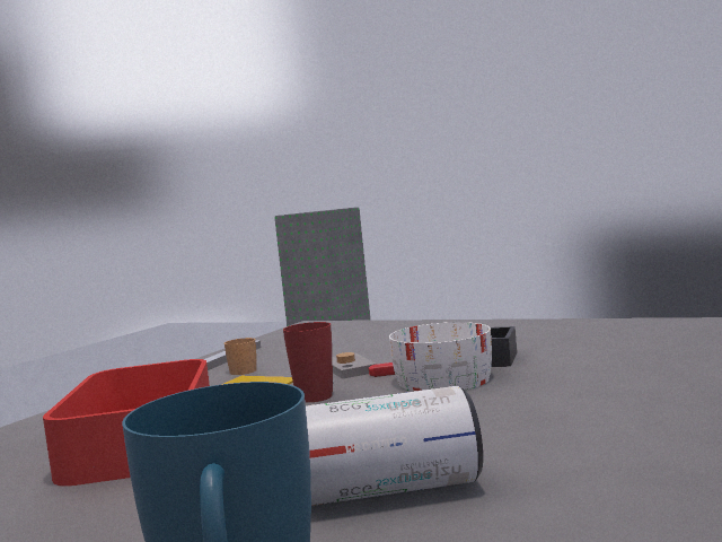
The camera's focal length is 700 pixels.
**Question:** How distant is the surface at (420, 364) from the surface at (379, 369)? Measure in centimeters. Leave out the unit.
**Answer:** 10.3

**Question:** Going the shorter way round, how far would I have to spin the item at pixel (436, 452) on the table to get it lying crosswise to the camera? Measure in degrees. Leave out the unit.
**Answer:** 7

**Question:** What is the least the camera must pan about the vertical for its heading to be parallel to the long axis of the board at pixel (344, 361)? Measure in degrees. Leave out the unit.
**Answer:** 20

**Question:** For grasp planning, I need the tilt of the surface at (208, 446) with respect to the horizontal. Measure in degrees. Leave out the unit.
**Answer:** 90

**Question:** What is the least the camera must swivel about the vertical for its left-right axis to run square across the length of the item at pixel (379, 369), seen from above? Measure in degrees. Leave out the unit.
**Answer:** 85

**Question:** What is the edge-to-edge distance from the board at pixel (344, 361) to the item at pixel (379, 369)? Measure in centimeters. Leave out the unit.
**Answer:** 0.7

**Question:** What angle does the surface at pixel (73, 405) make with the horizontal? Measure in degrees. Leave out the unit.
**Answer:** 90

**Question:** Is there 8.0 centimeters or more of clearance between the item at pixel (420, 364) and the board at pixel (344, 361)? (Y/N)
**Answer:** N

